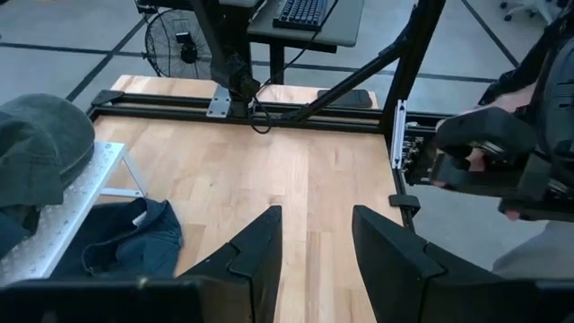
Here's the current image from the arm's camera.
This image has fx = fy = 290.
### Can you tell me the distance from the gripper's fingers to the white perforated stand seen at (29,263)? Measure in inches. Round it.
16

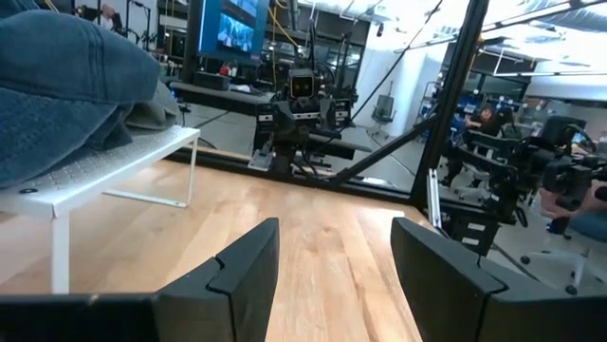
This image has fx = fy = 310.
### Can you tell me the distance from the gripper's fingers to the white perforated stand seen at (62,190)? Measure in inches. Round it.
9

